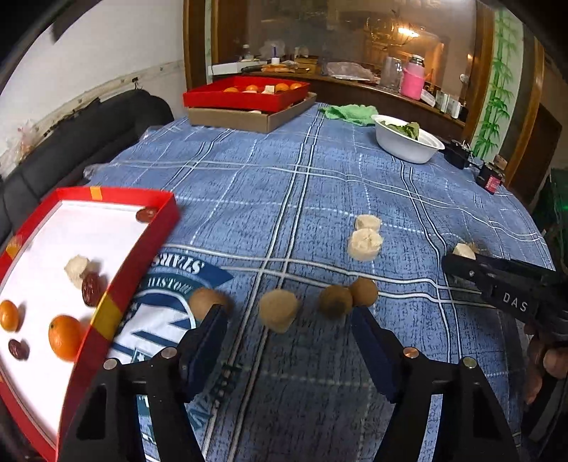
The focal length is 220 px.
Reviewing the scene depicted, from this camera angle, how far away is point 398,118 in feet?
1.99

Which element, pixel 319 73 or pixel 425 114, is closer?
pixel 425 114

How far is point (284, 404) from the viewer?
10.3cm

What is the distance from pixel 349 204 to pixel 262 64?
981 mm

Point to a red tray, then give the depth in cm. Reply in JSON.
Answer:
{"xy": [142, 256], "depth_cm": 14.6}

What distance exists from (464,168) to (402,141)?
261 mm

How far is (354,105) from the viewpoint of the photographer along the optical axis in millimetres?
454

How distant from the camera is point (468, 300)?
0.484 ft

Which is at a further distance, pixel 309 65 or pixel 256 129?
pixel 309 65

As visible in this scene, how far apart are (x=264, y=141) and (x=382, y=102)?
59.2cm

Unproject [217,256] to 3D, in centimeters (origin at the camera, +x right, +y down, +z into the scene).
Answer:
(-5.5, 0.4, 17.0)

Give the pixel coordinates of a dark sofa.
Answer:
(71, 142)

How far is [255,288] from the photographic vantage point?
15.2cm

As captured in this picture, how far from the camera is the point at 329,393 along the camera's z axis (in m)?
0.11

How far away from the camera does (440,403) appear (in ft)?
0.31

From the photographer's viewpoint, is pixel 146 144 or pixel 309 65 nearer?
pixel 146 144

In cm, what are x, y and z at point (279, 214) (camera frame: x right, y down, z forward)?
(-0.6, -3.6, 20.5)

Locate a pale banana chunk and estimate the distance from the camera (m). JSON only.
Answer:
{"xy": [279, 310], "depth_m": 0.129}

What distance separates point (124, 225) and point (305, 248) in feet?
0.61

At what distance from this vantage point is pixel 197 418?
92 millimetres
